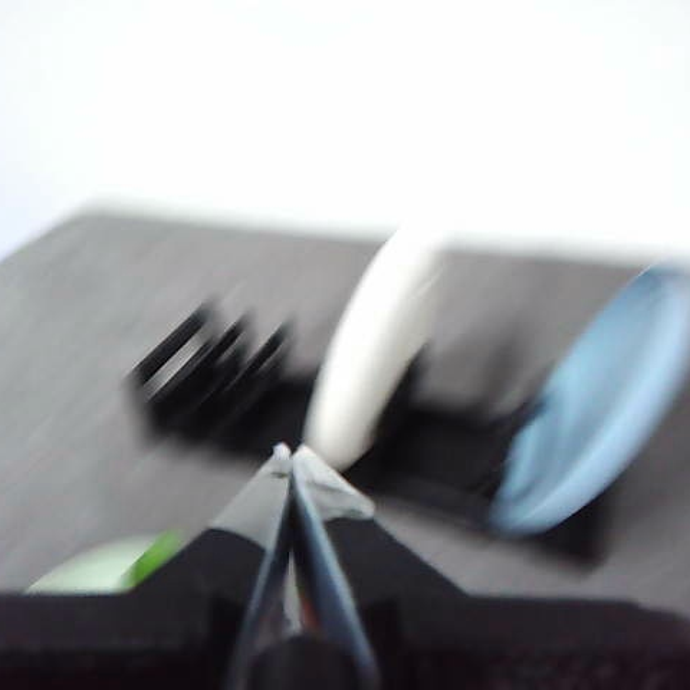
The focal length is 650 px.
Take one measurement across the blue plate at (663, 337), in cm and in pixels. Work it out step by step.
Physical size ≈ 19.3 cm
Edge pixels: (514, 534), (688, 273)
Size in the image = √((688 - 514)² + (534 - 273)²) = 314 px
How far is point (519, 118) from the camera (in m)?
0.71
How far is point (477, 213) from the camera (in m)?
0.80
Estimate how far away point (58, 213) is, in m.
1.12
